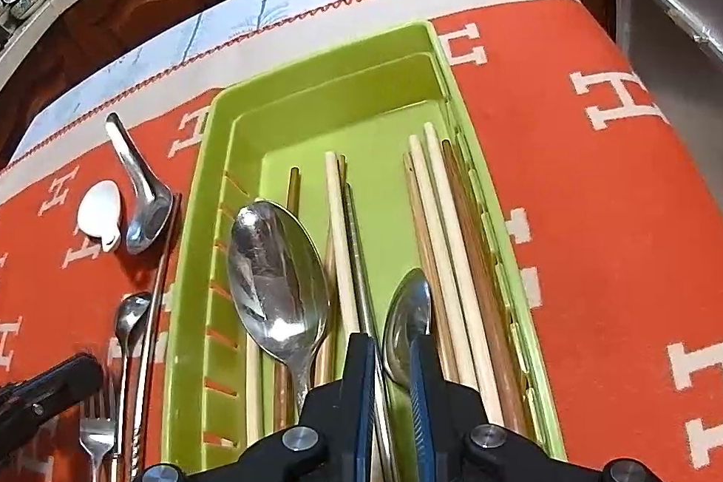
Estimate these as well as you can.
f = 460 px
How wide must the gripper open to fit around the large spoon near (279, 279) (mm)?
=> about 37 millimeters
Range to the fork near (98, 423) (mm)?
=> about 186 millimeters
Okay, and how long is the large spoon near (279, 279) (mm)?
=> about 67 millimeters
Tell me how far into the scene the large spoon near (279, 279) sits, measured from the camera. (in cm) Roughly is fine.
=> about 16 centimeters
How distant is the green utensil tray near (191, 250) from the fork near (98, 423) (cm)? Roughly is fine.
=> about 12 centimeters
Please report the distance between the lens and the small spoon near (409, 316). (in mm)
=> about 160 millimeters
